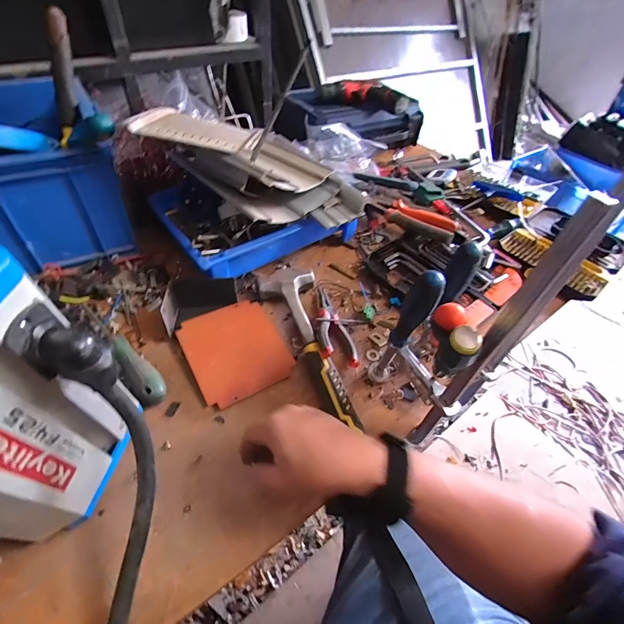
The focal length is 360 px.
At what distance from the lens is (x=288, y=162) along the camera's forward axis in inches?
22.86

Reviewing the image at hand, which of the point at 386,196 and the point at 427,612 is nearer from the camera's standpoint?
the point at 427,612

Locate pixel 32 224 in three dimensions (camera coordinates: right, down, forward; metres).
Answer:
(-0.399, -0.125, 0.509)

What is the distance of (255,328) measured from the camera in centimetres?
51.1

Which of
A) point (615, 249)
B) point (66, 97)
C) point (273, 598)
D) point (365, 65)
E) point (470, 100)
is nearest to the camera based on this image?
point (66, 97)

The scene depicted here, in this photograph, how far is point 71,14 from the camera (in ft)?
2.24

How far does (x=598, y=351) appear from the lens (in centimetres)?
134.2

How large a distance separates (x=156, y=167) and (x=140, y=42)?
36.8 centimetres

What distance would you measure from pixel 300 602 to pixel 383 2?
7.331 ft

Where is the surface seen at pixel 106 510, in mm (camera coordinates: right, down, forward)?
(-211, 204, 367)

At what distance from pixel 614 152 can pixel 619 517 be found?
158.7cm

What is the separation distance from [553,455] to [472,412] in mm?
247

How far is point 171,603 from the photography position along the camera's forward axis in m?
0.33

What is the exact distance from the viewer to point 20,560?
1.087 ft

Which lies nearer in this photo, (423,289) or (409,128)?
(423,289)

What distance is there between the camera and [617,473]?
3.493 ft

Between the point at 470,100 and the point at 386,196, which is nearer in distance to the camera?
the point at 386,196

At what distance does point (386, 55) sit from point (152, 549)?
195.6 centimetres

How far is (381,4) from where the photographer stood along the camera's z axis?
160.3 cm

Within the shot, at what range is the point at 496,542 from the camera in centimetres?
28.0

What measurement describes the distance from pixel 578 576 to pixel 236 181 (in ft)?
1.87

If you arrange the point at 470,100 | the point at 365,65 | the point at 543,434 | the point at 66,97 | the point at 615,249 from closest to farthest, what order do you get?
the point at 66,97
the point at 615,249
the point at 543,434
the point at 365,65
the point at 470,100

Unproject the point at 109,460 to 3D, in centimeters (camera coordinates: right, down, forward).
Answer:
(-21.0, 15.5, 37.2)
